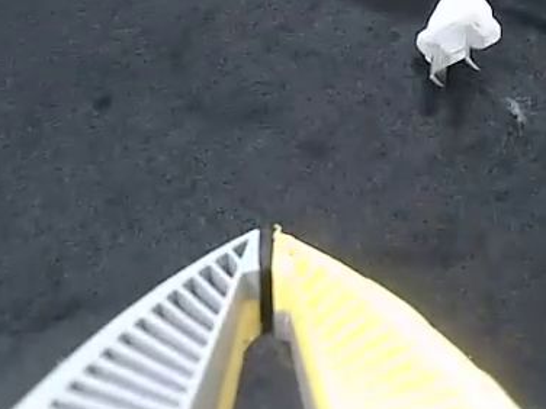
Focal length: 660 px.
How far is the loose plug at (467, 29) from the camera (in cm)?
21.0
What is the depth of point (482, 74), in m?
0.21
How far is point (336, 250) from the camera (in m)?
0.18
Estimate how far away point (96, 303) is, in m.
0.17
